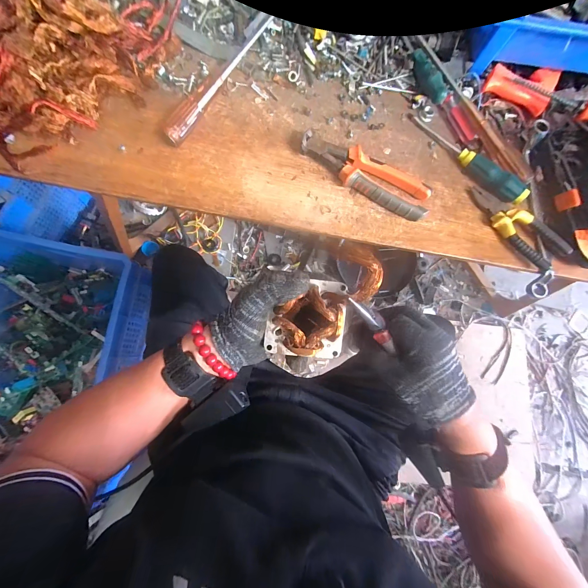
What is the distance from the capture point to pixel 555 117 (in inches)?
17.48

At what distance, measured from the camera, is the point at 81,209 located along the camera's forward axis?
0.986m

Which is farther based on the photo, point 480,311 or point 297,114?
point 480,311

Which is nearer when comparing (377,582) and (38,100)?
(377,582)

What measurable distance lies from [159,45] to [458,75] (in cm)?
44.6

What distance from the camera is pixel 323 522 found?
226 mm

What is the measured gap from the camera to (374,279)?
0.810ft

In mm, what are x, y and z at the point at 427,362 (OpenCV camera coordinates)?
(134, 69, 273)

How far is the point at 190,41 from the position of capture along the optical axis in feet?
1.304

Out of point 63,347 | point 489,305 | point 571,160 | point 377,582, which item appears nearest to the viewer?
point 377,582

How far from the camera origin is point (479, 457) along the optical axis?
27.3cm

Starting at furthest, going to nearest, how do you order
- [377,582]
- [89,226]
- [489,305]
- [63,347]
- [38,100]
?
1. [489,305]
2. [89,226]
3. [63,347]
4. [38,100]
5. [377,582]

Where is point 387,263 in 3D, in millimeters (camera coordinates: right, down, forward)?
(381, -124, 1101)

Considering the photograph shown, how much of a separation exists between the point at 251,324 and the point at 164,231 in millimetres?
933

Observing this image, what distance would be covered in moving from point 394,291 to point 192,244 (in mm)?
819

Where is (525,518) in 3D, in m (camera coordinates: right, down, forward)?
(0.246, 0.239, 0.288)

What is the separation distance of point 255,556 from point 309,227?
1.085 feet

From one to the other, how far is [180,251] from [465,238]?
1.637 feet

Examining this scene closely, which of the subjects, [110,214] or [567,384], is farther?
[567,384]

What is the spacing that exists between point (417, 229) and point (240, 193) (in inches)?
10.06

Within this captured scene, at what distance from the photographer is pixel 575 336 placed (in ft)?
4.094

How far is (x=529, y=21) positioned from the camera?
36.6cm

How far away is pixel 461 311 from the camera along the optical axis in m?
1.160
